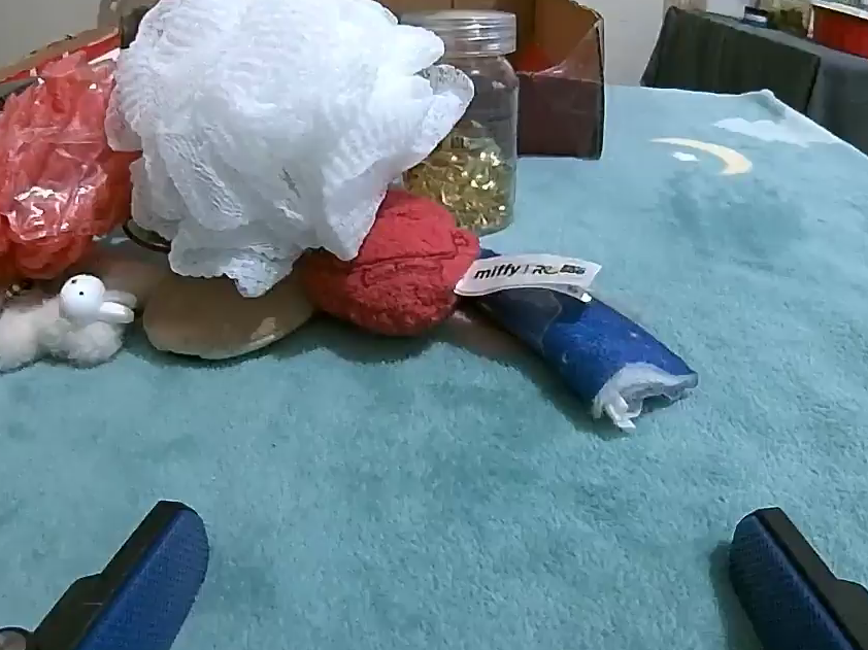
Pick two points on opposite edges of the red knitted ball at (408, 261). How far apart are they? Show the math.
Actual size: about 4.0 cm
Opposite edges: (336, 318), (457, 224)
Size in pixels = sqrt((457 - 336)^2 + (318 - 224)^2) = 153 px
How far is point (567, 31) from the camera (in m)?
0.355
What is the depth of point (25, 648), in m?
0.060
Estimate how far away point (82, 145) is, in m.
0.152
